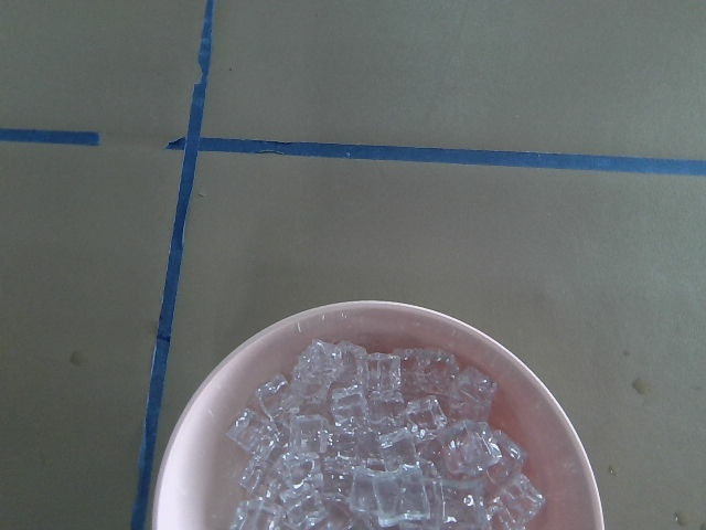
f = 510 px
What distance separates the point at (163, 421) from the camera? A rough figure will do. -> 34 cm or so.
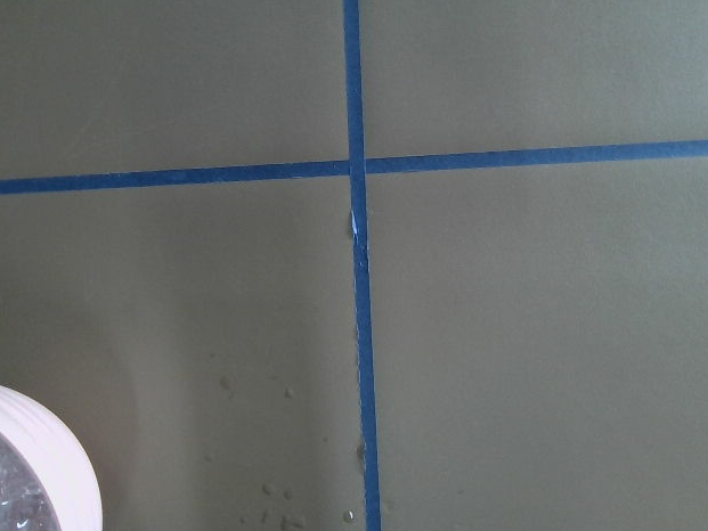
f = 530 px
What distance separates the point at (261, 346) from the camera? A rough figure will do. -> 36 cm or so.
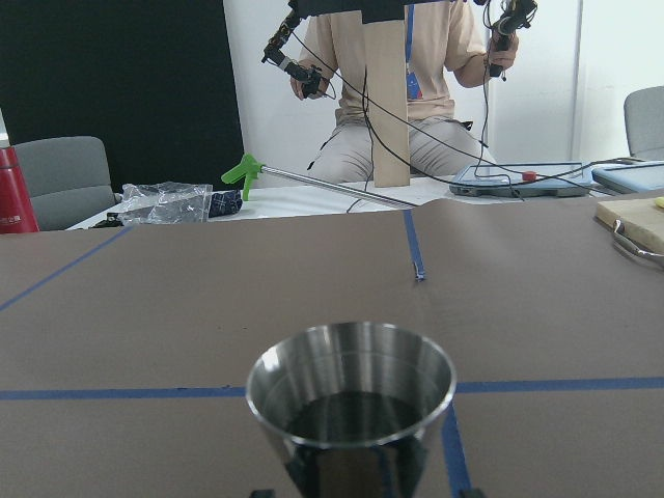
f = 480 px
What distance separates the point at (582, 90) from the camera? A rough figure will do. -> 238 cm or so.
